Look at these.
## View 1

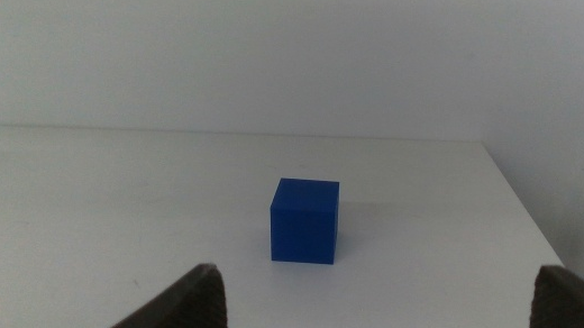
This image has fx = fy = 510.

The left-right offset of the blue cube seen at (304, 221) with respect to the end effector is 47 mm left.
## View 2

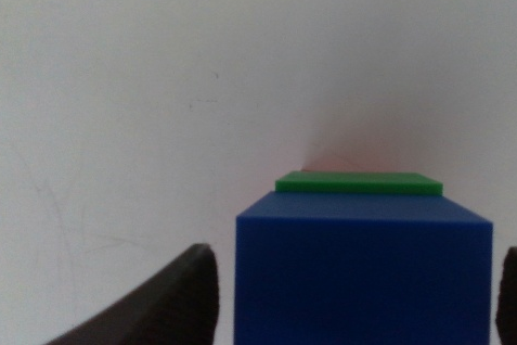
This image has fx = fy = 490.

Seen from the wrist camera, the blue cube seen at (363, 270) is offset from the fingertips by 1 mm right.
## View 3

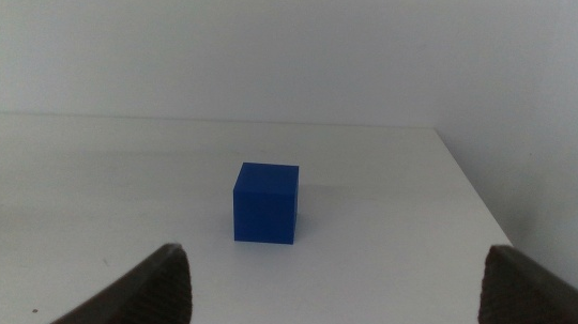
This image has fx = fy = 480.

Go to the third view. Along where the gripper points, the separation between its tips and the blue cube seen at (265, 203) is 256 mm.
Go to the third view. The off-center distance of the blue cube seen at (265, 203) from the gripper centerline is 47 mm left.
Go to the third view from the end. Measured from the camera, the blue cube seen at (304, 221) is 396 mm away.
